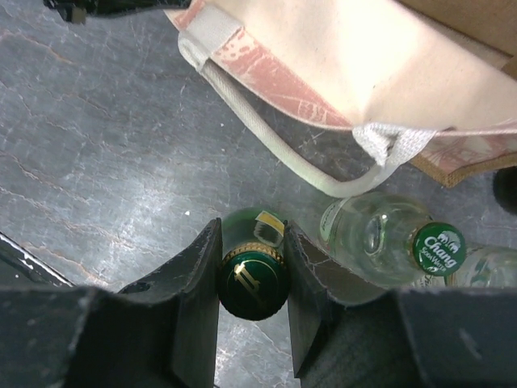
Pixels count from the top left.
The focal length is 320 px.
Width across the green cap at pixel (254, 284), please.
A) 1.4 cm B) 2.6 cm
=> B
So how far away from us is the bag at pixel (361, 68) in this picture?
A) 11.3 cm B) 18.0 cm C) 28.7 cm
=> B
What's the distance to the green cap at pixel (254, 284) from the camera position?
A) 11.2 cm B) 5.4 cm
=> A
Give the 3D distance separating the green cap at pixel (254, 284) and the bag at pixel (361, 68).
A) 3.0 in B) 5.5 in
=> B
